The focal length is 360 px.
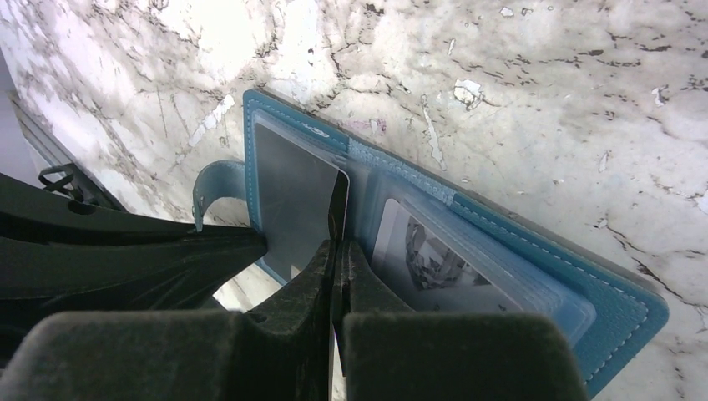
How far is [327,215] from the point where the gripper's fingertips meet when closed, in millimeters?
14

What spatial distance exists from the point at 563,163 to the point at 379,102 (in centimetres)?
5.8

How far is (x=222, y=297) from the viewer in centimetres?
27.5

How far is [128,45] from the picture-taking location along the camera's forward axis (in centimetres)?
22.0

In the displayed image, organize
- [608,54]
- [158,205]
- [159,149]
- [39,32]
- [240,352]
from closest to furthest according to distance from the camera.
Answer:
[240,352] < [608,54] < [159,149] < [158,205] < [39,32]

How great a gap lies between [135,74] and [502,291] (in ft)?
0.809

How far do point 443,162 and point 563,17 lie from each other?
0.048 m

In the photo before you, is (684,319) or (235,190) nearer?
(684,319)

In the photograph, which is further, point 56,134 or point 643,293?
point 56,134

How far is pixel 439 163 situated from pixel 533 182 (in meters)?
0.028

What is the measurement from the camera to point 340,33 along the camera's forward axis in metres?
0.120

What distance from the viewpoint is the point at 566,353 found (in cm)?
3.2

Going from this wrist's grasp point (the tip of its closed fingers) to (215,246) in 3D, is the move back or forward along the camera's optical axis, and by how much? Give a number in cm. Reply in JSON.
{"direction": "forward", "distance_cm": 2.2}

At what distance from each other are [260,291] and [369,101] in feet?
0.513

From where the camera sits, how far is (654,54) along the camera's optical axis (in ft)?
0.241

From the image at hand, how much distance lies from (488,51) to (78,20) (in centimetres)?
30.0

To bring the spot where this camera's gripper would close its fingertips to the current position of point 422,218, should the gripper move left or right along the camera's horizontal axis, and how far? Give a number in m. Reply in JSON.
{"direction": "right", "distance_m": 0.028}

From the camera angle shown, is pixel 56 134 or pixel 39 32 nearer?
pixel 39 32

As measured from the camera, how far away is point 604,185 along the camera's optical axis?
88 mm

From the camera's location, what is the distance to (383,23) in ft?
0.358

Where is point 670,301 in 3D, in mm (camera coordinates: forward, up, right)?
(88, -24, 77)

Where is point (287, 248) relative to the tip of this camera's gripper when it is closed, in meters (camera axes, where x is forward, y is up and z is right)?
(0.030, -0.004, -0.027)

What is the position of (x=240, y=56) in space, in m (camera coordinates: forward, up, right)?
(0.157, 0.064, -0.051)

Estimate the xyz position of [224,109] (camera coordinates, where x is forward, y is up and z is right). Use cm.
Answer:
(18.0, 4.6, -6.6)

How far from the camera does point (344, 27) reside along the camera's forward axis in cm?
11.8

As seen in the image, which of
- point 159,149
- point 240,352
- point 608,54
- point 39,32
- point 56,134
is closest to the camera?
point 240,352

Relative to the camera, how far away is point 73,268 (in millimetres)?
125
